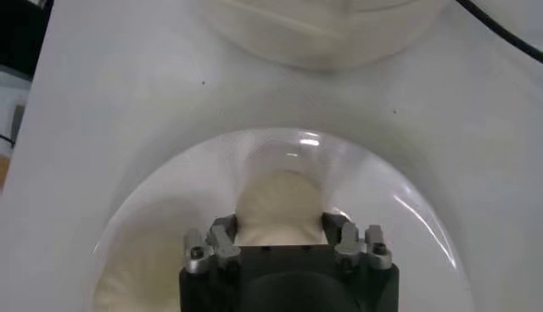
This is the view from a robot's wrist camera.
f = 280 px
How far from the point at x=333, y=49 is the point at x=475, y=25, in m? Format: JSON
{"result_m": 0.162}
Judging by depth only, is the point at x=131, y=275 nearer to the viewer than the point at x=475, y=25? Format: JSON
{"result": true}
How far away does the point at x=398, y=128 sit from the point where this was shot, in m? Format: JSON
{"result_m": 0.275}
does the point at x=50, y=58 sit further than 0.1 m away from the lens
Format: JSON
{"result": true}
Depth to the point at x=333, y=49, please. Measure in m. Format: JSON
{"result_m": 0.275}
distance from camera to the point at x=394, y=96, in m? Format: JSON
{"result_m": 0.280}
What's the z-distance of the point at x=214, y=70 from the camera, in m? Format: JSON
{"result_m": 0.275}
